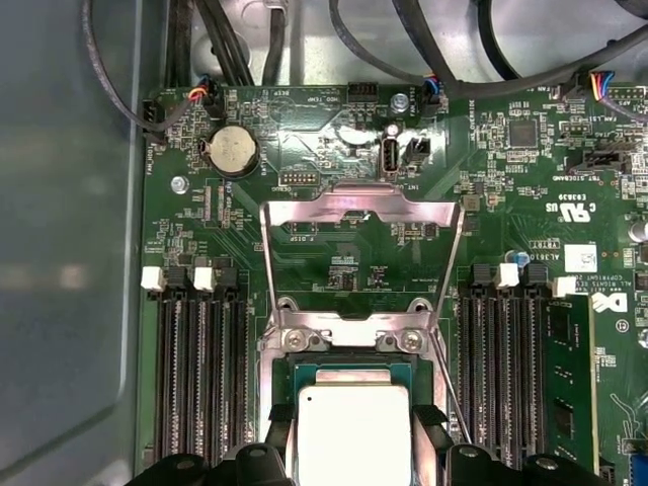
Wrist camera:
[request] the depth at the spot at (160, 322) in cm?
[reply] 16.5 centimeters.
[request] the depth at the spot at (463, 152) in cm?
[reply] 16.9 centimeters.
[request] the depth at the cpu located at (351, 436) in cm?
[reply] 14.0 centimeters.
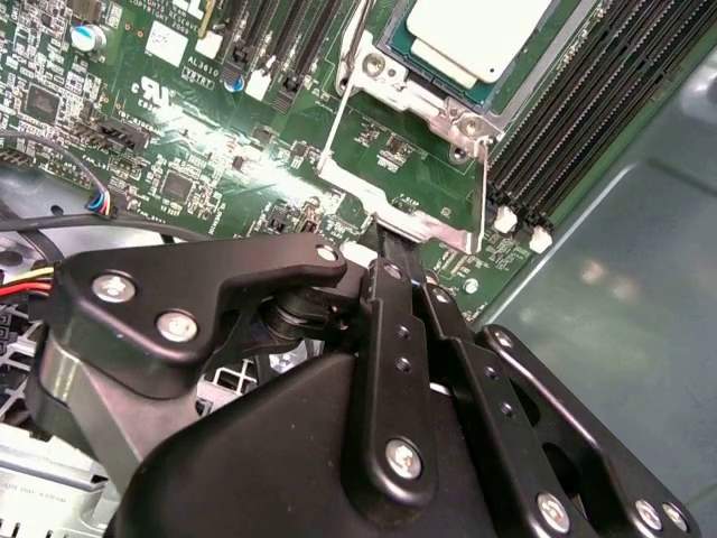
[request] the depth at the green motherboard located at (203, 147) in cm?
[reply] 18.7 centimeters.
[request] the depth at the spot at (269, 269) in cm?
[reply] 9.7 centimeters.
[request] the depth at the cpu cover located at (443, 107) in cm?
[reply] 17.6 centimeters.
